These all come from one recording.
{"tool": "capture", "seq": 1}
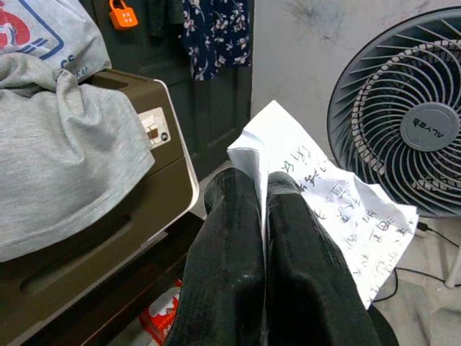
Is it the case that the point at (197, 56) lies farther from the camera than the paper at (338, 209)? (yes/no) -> yes
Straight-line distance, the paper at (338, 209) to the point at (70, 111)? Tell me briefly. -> Roughly 26.7 centimetres.
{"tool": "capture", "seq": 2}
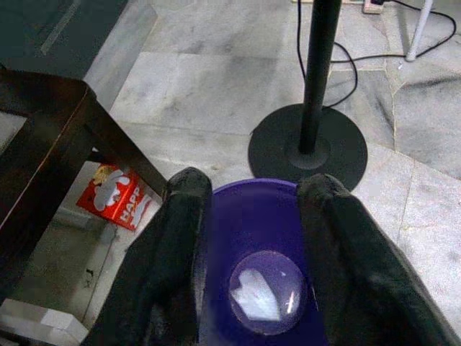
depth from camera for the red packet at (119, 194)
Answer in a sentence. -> It's 66.0 centimetres away.
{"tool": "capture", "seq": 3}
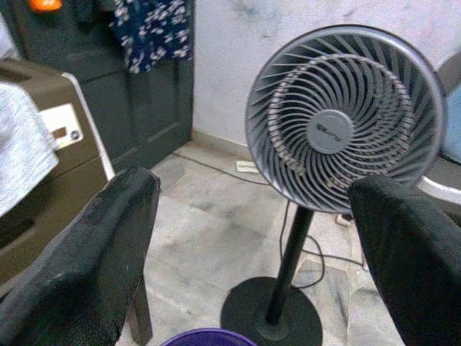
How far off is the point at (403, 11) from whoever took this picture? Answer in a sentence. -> The point at (403, 11) sits about 102.8 centimetres away.
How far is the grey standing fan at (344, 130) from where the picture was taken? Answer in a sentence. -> It's roughly 39.2 centimetres from the lens.
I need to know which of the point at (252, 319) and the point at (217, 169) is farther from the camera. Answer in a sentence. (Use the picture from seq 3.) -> That would be the point at (217, 169).
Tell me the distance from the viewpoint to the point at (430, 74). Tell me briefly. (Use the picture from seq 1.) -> 35.4 centimetres.
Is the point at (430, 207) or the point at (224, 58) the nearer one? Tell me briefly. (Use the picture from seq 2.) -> The point at (430, 207), I think.
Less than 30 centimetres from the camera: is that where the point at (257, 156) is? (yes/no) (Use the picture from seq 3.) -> no
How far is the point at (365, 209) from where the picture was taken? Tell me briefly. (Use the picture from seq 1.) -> 12.4 centimetres, roughly.
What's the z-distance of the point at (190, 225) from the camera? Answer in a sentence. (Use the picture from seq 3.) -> I'd estimate 114.3 centimetres.
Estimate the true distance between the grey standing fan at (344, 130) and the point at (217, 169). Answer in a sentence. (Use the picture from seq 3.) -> It comes to 108.1 centimetres.
